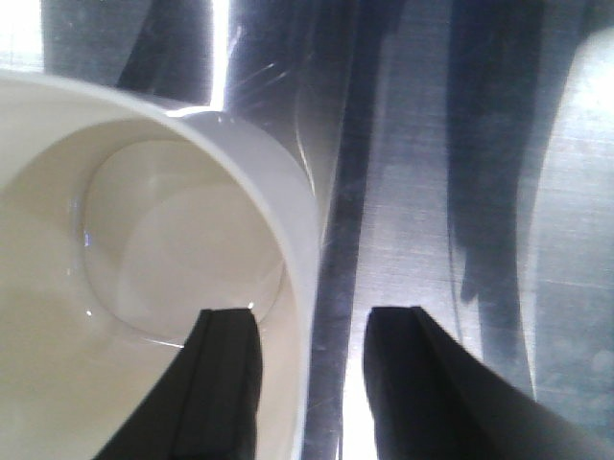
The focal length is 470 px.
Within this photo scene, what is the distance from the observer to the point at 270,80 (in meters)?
0.199

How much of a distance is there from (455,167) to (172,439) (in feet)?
0.545

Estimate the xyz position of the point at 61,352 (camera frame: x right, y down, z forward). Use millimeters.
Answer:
(-99, 55, 195)

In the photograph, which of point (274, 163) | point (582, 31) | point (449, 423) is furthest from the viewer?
point (582, 31)

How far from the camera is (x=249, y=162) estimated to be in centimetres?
9.8

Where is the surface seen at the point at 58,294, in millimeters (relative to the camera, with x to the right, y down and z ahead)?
(-103, 33, 199)

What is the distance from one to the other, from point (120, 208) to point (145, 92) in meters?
0.053

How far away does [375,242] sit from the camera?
211 millimetres

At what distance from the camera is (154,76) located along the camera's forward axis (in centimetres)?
20.3

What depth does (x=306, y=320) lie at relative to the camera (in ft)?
0.617

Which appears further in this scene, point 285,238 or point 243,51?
point 243,51

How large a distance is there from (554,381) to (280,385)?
0.133 meters

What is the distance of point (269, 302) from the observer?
0.694 feet

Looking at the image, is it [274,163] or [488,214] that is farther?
[488,214]

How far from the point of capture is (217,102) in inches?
7.98

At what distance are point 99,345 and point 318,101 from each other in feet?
0.449

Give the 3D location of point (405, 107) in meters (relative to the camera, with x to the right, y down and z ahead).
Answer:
(0.041, -0.045, 0.201)

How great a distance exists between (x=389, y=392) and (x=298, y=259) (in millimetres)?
60

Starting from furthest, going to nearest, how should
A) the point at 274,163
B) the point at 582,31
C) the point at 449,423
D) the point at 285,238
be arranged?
the point at 582,31 → the point at 274,163 → the point at 285,238 → the point at 449,423

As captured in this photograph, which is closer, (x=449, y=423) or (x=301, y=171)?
(x=449, y=423)

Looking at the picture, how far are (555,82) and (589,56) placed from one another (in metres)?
0.015

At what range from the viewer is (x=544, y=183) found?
200 millimetres

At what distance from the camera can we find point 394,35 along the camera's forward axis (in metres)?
0.193
